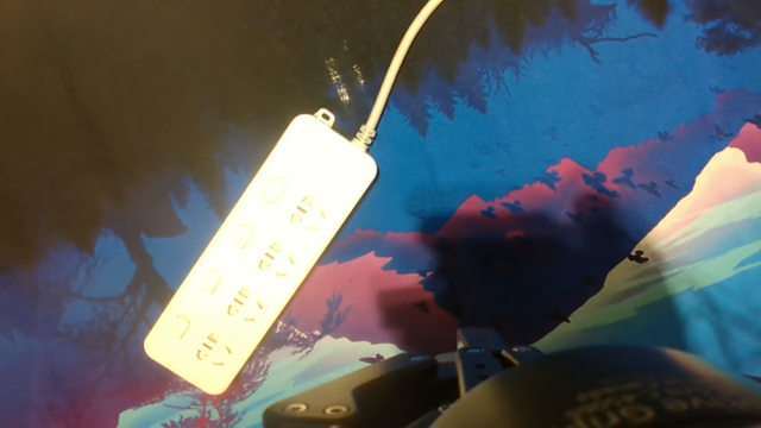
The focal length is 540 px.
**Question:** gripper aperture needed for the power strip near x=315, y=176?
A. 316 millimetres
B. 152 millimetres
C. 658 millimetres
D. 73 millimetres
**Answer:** D

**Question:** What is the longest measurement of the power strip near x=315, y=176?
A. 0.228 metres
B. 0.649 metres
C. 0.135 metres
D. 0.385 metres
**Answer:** A

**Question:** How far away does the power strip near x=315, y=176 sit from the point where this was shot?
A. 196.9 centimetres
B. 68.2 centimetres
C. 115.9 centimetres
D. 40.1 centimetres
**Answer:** D

